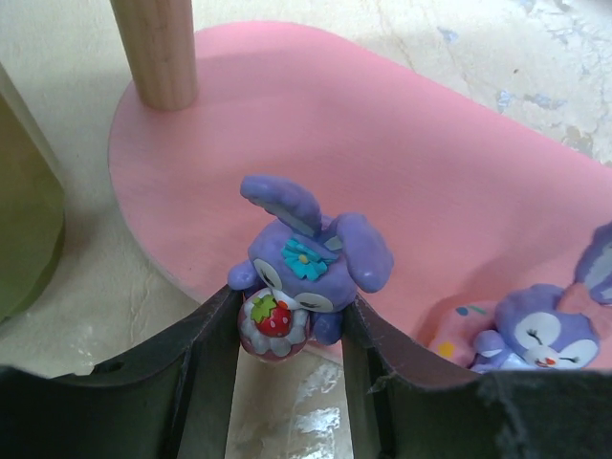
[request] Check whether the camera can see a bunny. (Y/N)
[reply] Y.
